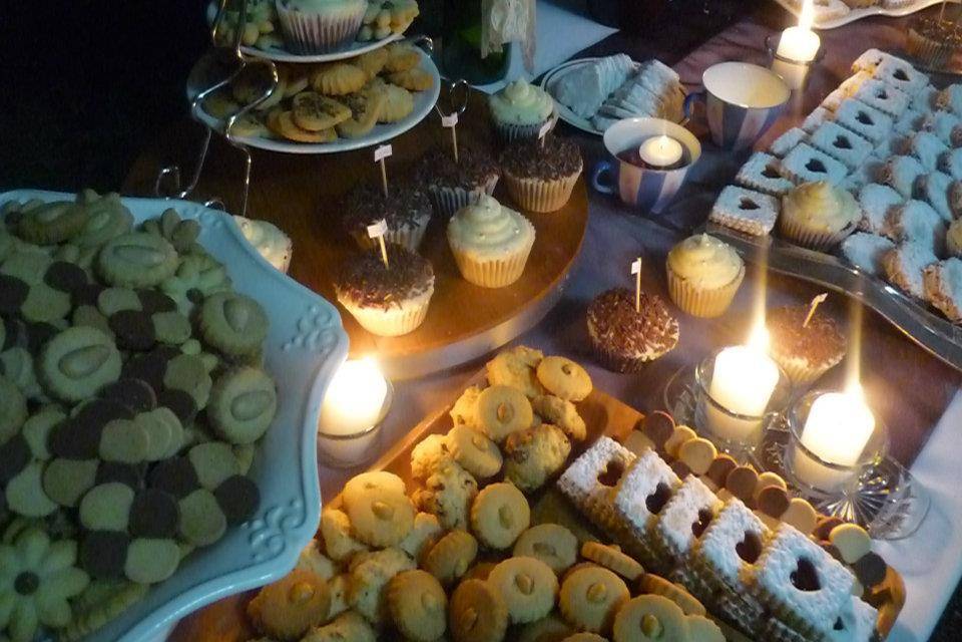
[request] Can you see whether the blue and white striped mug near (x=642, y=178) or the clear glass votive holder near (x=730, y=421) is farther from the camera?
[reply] the blue and white striped mug
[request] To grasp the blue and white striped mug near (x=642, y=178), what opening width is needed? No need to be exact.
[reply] 10 centimeters
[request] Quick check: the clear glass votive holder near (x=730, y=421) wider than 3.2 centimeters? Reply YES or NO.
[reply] YES
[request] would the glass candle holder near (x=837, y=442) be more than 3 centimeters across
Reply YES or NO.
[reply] YES
